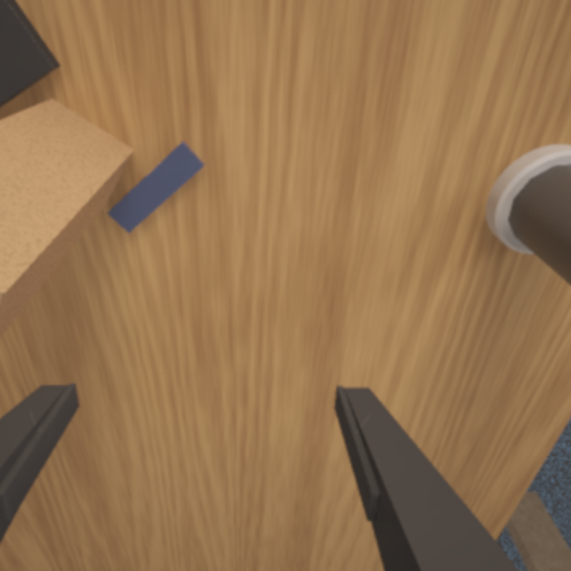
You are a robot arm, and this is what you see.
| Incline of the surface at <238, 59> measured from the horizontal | 0° |
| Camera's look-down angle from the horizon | 58° |
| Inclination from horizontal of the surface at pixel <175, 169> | 0° |
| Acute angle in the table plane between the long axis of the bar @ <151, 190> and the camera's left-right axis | 38° |
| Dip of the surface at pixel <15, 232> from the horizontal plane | 90° |
